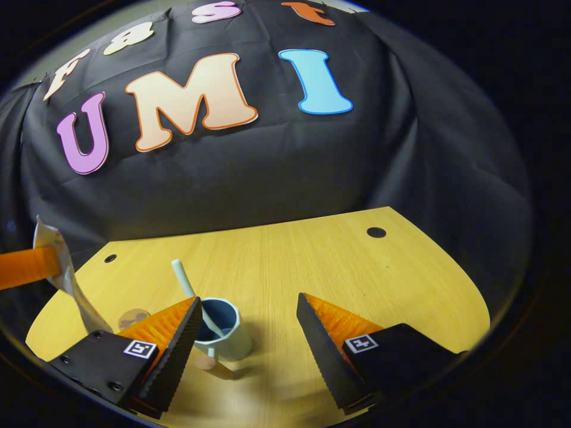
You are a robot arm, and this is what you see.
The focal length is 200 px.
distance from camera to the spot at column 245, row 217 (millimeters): 597
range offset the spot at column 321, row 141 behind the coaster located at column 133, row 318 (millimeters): 274
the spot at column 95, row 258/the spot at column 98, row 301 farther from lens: spot at column 95, row 258
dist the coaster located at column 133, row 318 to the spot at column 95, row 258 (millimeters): 470
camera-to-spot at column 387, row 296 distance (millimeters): 294
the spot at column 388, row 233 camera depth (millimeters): 497
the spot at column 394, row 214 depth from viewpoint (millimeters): 602
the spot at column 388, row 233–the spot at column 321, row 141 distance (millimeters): 353
